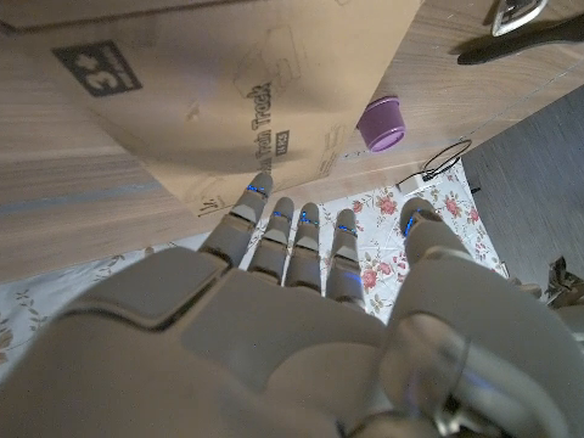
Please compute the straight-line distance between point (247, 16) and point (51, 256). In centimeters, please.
47.7 centimeters
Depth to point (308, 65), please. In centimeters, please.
13.2 centimeters
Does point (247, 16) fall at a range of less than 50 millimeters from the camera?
No
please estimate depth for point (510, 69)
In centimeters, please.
37.8 centimeters
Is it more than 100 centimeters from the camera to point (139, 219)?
No
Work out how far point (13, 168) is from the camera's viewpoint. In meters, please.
0.236 meters
